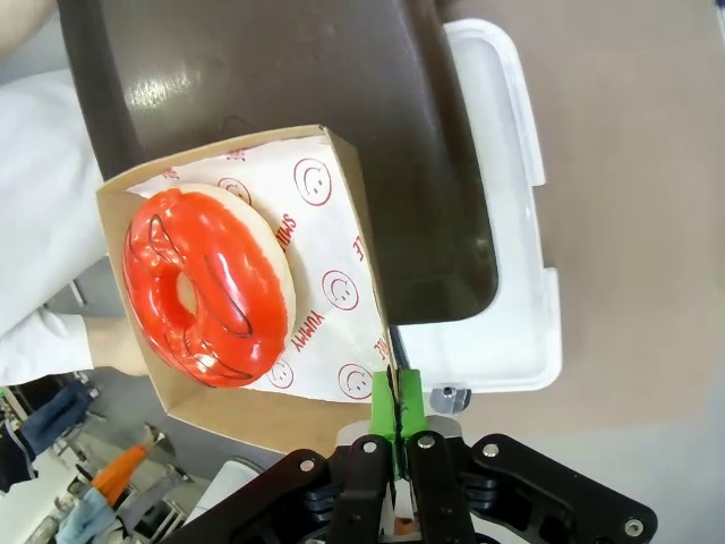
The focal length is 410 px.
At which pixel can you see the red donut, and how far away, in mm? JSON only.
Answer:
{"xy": [210, 289], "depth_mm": 148}

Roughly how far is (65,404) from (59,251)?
345.5 centimetres

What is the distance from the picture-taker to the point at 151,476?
3598 millimetres

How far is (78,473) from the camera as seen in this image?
4.217m

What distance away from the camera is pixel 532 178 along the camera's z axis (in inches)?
15.27

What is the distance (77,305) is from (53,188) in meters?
2.938

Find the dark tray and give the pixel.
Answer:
(329, 103)

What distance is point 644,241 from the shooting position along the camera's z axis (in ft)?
1.301

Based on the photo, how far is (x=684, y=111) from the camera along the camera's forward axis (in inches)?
12.28

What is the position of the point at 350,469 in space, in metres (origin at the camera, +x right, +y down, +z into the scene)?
(-0.003, 0.052, 0.102)

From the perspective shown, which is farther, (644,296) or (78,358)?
(78,358)

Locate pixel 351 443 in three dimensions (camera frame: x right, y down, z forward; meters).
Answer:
(-0.003, 0.051, 0.118)

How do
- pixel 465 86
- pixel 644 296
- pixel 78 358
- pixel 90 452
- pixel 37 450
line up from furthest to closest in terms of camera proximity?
pixel 90 452, pixel 37 450, pixel 78 358, pixel 644 296, pixel 465 86

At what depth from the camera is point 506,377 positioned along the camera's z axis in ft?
1.734

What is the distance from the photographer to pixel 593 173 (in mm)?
385

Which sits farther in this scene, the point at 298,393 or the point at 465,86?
the point at 465,86

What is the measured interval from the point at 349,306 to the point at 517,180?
323 millimetres

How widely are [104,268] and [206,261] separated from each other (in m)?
2.689

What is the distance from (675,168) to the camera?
34.4 centimetres
